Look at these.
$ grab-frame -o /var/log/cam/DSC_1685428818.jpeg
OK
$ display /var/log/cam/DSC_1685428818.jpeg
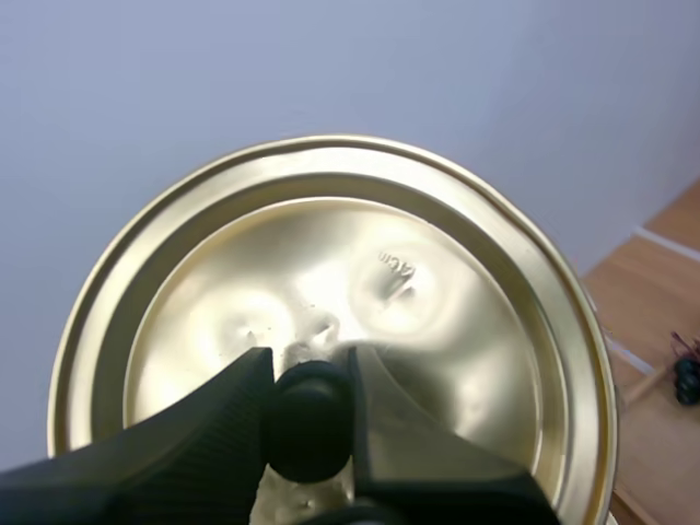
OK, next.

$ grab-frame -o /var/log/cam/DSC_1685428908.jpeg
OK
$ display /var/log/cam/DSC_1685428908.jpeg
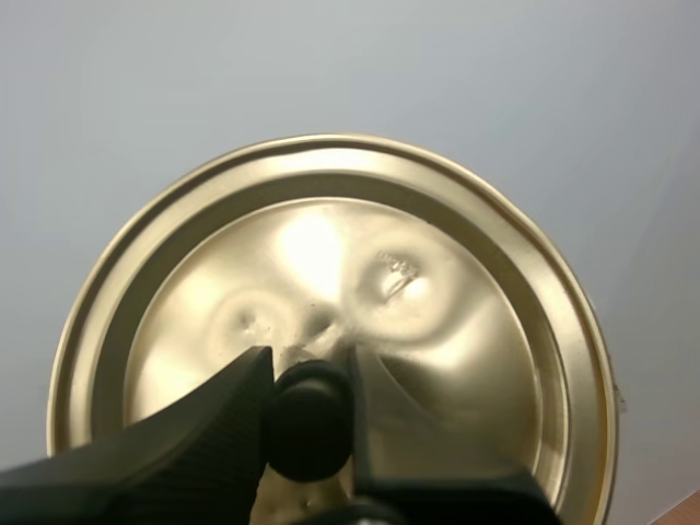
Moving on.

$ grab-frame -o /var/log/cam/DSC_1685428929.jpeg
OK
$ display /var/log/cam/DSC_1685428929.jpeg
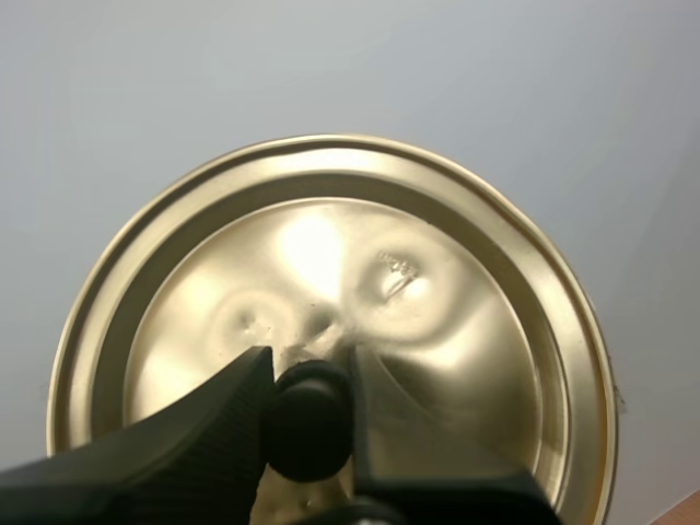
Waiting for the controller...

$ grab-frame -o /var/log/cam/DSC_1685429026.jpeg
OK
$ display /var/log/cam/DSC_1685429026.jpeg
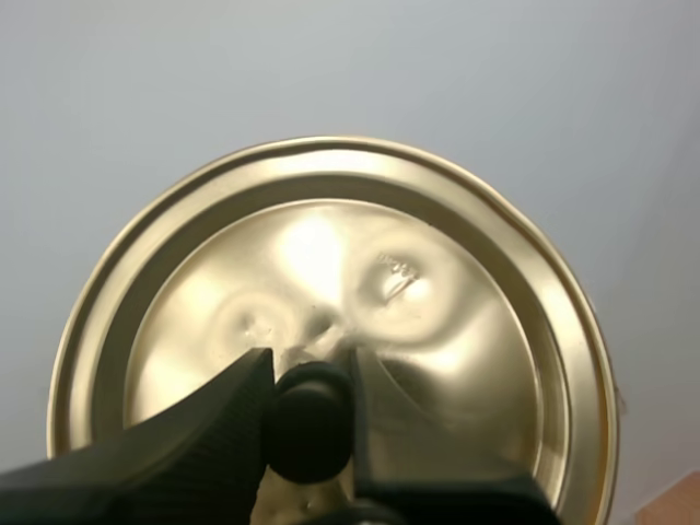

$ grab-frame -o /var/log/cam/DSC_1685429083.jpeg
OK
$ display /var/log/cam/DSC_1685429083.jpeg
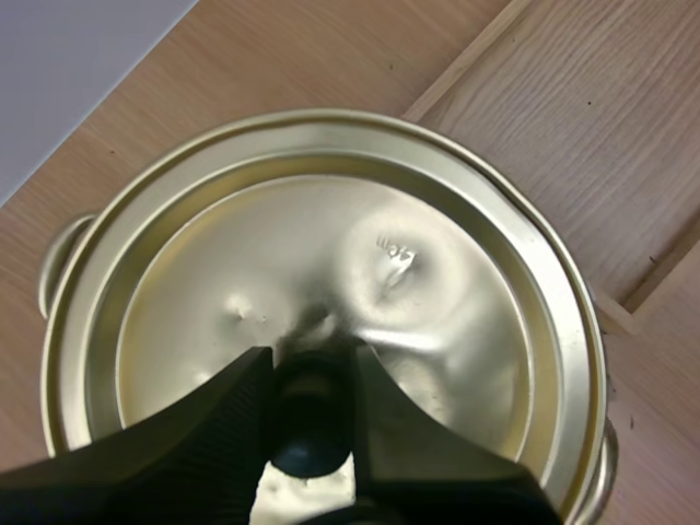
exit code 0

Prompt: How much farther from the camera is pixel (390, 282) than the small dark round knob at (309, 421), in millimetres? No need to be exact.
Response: 25 mm, approximately.

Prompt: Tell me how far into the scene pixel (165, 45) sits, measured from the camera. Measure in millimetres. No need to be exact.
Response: Around 253 mm.

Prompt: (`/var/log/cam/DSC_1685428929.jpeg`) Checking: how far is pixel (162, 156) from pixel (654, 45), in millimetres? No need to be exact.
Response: Somewhere around 447 mm.

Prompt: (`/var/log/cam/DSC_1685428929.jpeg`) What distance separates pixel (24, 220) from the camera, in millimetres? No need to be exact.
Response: Around 370 mm.

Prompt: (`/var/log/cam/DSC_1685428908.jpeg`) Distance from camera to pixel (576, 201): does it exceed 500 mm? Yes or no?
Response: no

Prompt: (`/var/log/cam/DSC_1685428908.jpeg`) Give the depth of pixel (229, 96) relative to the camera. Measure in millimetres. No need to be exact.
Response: Its depth is about 367 mm.

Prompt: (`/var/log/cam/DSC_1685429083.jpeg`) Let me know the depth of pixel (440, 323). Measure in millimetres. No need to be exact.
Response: I'd estimate 137 mm.

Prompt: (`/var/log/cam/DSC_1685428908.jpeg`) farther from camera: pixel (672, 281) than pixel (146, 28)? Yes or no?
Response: yes

